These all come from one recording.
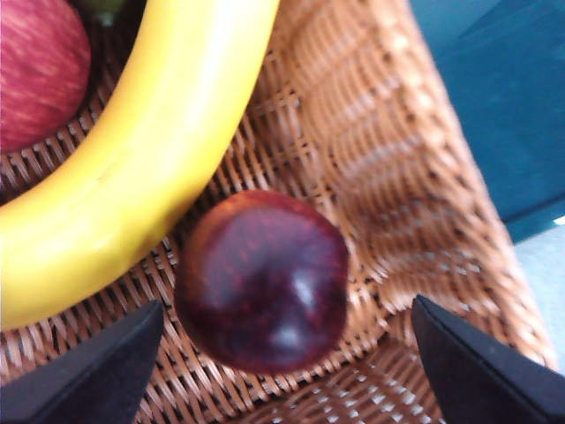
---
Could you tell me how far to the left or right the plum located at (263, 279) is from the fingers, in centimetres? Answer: It comes to 0.8 centimeters to the left.
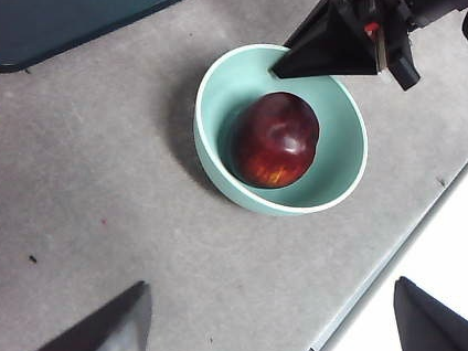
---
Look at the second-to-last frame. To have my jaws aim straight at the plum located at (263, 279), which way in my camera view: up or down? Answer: Up, in the camera frame.
